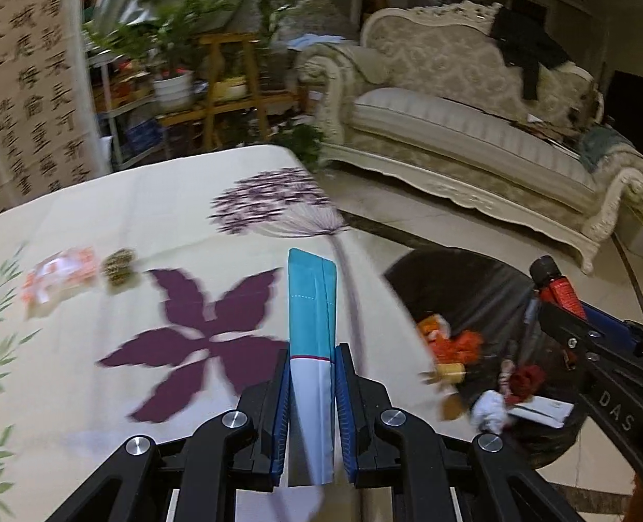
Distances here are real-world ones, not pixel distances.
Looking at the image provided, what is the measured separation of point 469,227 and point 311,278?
1490mm

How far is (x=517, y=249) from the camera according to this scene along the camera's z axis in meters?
1.329

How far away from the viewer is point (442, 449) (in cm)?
6.7

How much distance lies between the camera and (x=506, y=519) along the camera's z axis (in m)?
0.039

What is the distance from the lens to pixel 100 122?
3.044ft

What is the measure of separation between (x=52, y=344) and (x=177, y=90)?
3.515ft

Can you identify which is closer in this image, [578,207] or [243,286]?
[243,286]

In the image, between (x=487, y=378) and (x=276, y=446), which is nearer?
(x=276, y=446)

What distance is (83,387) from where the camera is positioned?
5.33 inches

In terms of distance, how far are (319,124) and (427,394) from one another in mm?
1566

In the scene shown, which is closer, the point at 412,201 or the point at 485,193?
the point at 485,193

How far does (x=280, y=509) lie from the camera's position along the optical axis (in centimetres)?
10.6

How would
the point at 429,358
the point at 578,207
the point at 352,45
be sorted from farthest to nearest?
the point at 352,45 > the point at 578,207 > the point at 429,358

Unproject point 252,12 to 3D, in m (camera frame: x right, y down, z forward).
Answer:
(-0.328, -1.257, 1.203)

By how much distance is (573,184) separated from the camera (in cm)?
106.8

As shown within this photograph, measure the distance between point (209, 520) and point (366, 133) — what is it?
1578mm

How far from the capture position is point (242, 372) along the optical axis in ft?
0.520

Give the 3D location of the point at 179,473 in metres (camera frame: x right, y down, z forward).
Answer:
(-0.034, 0.051, 0.059)

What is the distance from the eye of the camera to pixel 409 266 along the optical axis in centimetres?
35.8

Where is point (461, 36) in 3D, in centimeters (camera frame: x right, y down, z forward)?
(86.5, -139.3, 145.5)

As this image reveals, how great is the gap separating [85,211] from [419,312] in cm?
42.2

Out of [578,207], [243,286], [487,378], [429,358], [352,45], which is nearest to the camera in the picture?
[429,358]

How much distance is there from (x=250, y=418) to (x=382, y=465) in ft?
0.117
